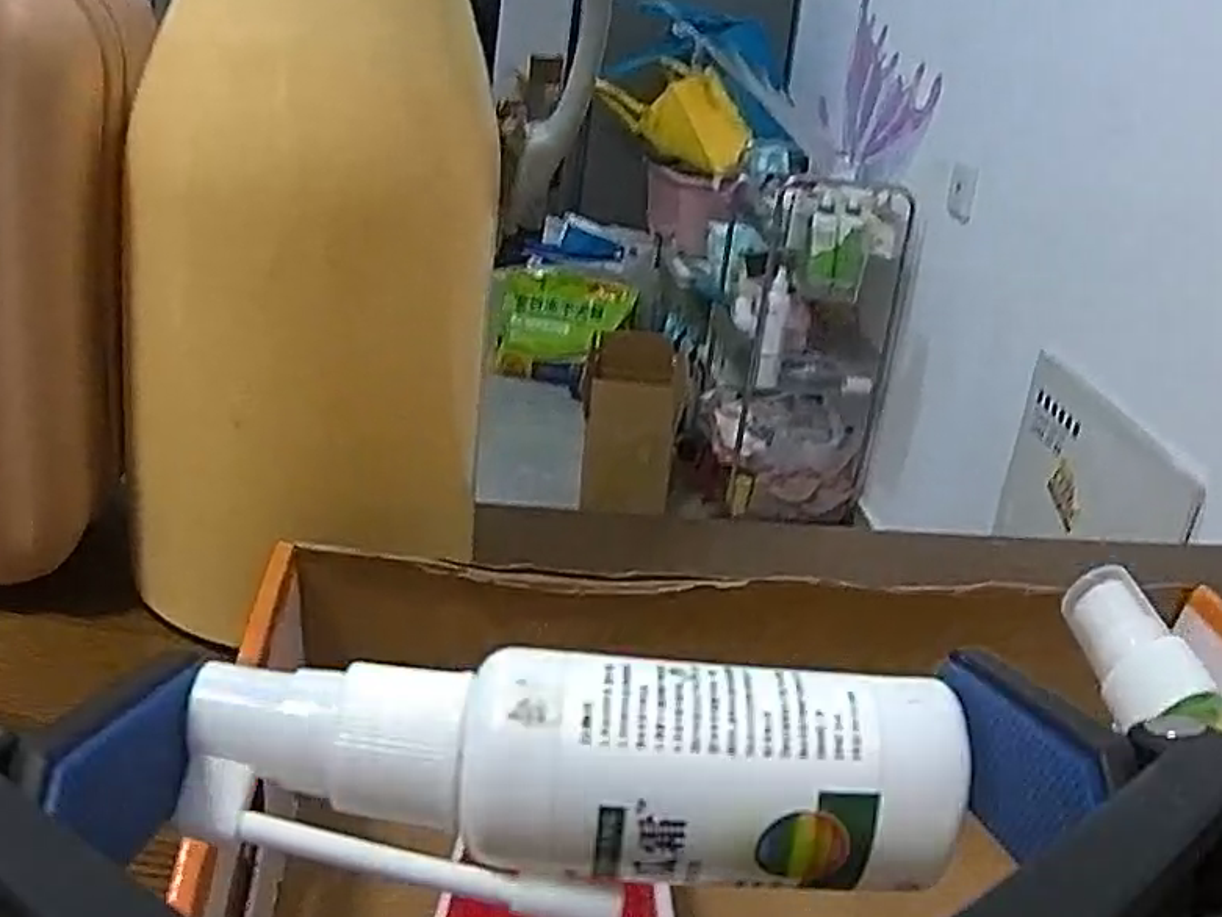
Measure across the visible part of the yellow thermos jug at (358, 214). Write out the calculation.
Real size ≈ 13.2 cm
Edges: (127, 174), (494, 238)
Size in the image = √((494 - 127)² + (238 - 174)²) = 373 px
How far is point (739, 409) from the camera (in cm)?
216.1
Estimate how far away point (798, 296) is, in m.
2.036
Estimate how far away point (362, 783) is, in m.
0.129
